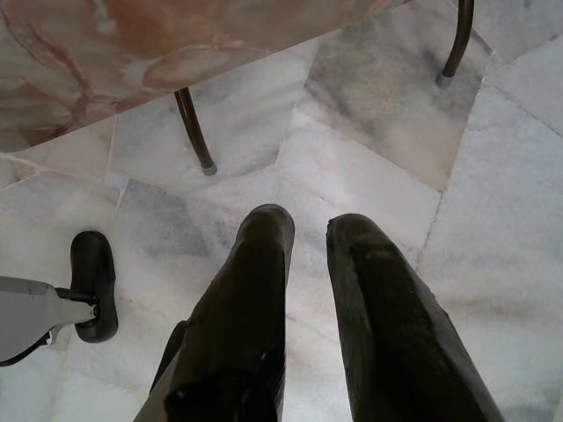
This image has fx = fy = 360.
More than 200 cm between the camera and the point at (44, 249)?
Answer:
no
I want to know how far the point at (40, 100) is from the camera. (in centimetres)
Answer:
30.9
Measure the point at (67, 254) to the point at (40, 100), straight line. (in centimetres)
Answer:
41.4
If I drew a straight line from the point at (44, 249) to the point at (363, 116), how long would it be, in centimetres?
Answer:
63.2
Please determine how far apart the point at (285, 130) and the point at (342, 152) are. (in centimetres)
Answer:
11.4
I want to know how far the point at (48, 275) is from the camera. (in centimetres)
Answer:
63.4
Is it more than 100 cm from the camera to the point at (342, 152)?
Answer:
no
